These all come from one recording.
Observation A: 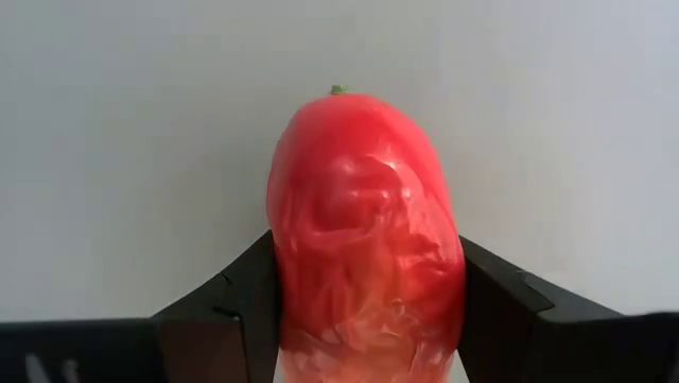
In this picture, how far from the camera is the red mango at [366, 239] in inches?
2.9
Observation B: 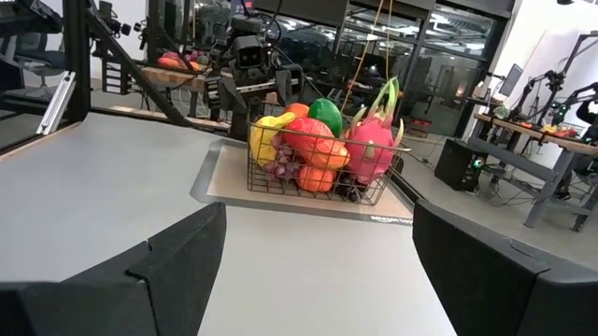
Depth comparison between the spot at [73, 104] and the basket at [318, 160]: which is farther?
spot at [73, 104]
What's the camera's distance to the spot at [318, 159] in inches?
19.3
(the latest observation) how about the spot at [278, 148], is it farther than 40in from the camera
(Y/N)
N
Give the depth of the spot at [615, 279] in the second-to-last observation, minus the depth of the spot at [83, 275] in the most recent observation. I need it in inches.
4.3
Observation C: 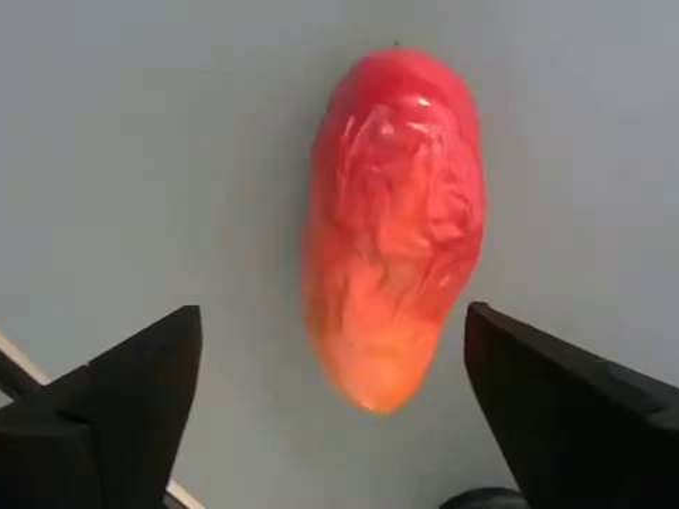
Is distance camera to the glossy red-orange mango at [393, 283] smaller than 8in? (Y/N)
Y
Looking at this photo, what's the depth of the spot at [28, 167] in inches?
7.3
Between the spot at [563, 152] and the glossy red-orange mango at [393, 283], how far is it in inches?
3.6
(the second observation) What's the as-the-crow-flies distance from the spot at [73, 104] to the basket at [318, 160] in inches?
21.6
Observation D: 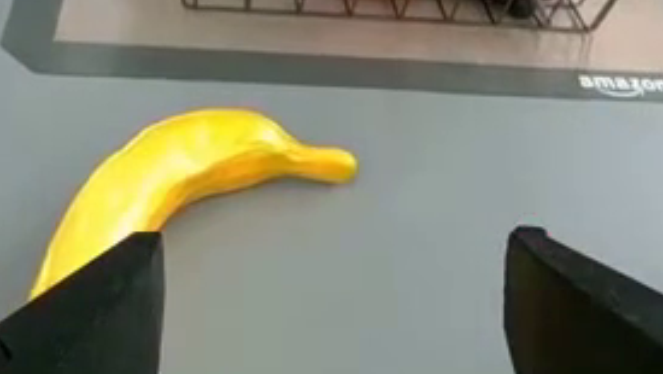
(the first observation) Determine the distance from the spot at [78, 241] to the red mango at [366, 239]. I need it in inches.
5.2
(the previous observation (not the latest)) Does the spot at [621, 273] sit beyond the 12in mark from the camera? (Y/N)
N
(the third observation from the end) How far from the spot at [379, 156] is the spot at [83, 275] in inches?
18.6
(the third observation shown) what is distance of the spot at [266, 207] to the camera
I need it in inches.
7.6
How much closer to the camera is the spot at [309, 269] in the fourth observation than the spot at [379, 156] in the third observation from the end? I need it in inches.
7.3
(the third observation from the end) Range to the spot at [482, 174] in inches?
138.3
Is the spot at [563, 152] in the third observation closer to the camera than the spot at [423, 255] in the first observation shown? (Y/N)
N
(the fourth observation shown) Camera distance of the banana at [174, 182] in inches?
11.5
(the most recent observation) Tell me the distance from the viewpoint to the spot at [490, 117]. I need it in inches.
15.4
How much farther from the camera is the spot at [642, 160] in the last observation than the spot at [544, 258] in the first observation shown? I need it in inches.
8.9
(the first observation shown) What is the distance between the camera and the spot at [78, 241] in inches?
5.6
